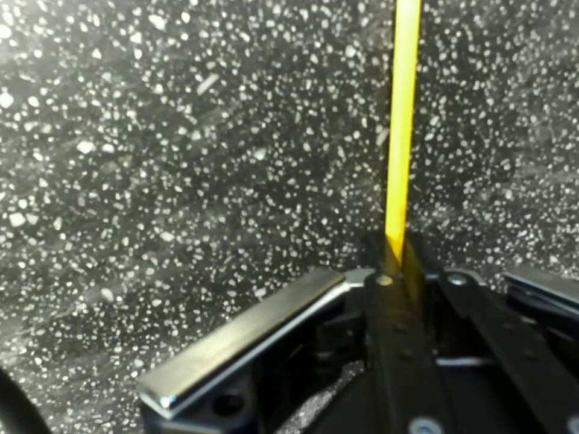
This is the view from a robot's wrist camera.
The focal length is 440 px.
What's the distance from my viewpoint to the pencil at (x=403, y=120)? Report lengths in inches.

It's 5.7 inches away.

What's the distance from my viewpoint to the point at (x=25, y=320)? Report lengths in inches.

It's 6.3 inches away.

What's the distance from my viewpoint to the point at (x=380, y=290)? Report lengths in inches.

It's 4.6 inches away.

What's the distance from my viewpoint to the point at (x=442, y=397)? Report lengths in inches.

It's 2.8 inches away.

What's the distance from my viewpoint to the point at (x=202, y=169)? Report lengths in inches.

It's 5.8 inches away.

What's the distance from my viewpoint to the point at (x=365, y=288)? Report lengths in inches.

It's 4.7 inches away.

In this picture, how far from the camera is the point at (x=171, y=207)? Report lengths in inches.

Roughly 6.0 inches from the viewpoint.

